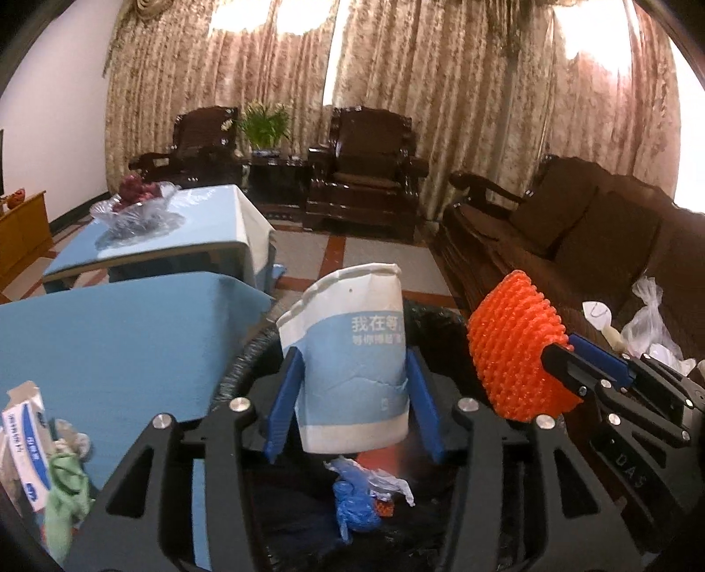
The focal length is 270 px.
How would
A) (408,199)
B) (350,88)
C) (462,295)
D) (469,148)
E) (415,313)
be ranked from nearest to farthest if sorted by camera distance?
(415,313) → (462,295) → (408,199) → (350,88) → (469,148)

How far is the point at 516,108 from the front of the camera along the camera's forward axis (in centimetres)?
184.8

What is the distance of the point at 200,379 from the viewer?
232mm

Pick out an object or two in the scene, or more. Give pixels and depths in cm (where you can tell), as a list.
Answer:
- black-lined round trash bin [247,356]: 23.0 cm
- crumpled white-and-blue paper cup [352,361]: 10.0 cm
- orange foam mesh sleeve [511,342]
- blue-covered table [119,347]

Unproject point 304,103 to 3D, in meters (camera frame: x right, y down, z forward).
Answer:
(-0.466, -1.724, 2.057)

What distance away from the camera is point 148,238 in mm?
480

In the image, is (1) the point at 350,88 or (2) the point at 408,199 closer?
(2) the point at 408,199

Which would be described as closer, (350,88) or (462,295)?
(462,295)

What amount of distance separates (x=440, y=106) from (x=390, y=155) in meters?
0.757

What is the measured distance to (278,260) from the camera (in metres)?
1.494

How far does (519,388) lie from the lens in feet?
0.450

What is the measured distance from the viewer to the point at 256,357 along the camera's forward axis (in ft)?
0.765

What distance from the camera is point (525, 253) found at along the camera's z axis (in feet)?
3.272

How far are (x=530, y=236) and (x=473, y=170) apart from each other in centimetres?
134.5

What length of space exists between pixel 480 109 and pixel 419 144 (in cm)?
77.2

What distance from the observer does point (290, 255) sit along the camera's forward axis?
5.152ft

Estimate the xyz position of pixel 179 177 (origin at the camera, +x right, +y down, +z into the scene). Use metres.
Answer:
(-1.453, -0.921, 1.763)

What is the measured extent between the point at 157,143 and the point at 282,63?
168.3cm
